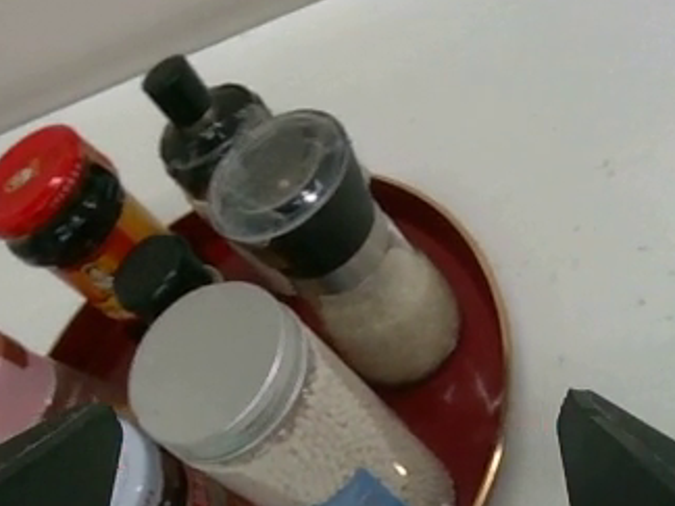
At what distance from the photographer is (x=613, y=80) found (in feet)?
1.48

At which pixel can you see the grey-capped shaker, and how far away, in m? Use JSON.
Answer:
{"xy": [298, 186], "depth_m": 0.307}

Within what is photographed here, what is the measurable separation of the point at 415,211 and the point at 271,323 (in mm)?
201

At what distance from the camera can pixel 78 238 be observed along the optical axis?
1.319 feet

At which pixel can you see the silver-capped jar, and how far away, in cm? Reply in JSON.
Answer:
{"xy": [215, 369], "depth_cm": 24.9}

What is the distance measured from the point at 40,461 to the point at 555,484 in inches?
10.49

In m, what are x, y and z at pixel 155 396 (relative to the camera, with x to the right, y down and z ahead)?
(-0.056, 0.045, 0.253)

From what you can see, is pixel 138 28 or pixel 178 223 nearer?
pixel 178 223

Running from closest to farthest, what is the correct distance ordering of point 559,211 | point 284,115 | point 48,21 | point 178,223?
1. point 284,115
2. point 559,211
3. point 178,223
4. point 48,21

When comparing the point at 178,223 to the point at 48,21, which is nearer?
the point at 178,223

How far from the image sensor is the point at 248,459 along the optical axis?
0.808 ft

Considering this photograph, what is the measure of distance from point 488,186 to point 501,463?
6.30 inches

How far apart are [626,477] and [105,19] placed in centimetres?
68.7

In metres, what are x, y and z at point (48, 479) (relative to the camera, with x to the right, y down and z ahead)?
(-0.042, 0.033, 0.117)

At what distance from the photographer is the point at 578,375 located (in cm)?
35.9

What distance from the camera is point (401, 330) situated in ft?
1.20

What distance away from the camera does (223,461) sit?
24.4 cm

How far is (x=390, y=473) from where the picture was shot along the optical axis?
0.974 ft

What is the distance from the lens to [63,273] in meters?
0.42
